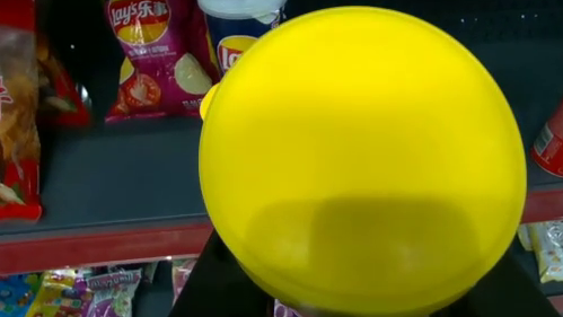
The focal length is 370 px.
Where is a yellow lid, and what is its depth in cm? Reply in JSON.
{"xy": [362, 159], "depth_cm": 6.9}
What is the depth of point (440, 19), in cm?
58.2
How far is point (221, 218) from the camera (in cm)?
7.0
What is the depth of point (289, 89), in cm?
7.4
